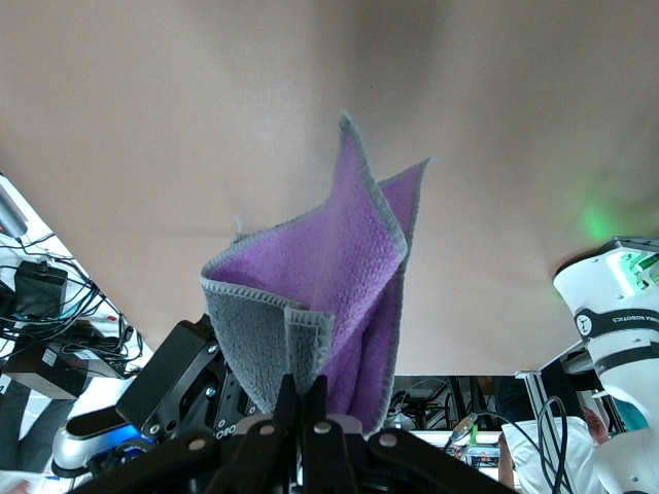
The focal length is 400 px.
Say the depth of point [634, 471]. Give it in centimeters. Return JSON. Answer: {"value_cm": 64.0}
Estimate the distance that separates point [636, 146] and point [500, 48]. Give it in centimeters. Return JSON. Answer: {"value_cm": 26.9}
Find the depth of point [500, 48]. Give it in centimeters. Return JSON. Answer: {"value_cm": 43.1}
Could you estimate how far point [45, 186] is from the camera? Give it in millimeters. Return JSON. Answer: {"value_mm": 599}
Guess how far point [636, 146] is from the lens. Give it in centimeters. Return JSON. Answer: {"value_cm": 54.1}
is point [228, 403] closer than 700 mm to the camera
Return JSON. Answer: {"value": true}
